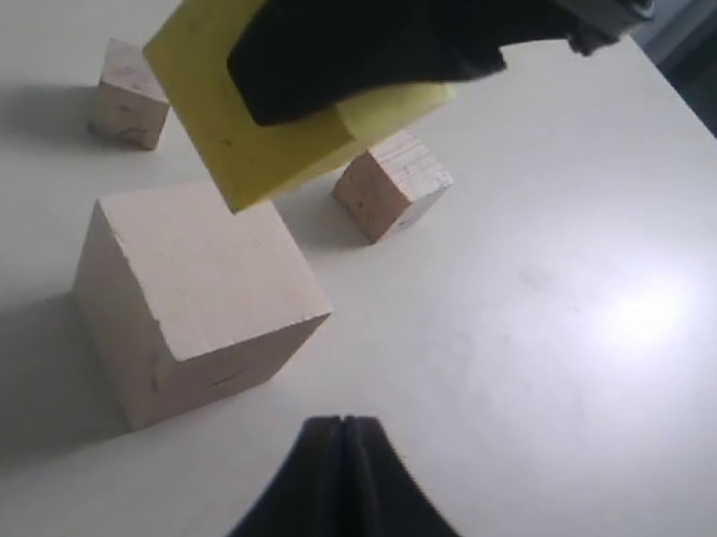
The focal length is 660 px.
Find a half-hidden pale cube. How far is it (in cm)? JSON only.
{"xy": [199, 297], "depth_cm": 26.9}
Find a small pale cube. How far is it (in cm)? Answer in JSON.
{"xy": [395, 181], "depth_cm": 41.4}
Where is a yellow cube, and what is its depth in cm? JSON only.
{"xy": [253, 160], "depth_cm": 19.0}
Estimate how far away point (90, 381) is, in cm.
31.2
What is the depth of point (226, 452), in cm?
32.4
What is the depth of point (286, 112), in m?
0.160
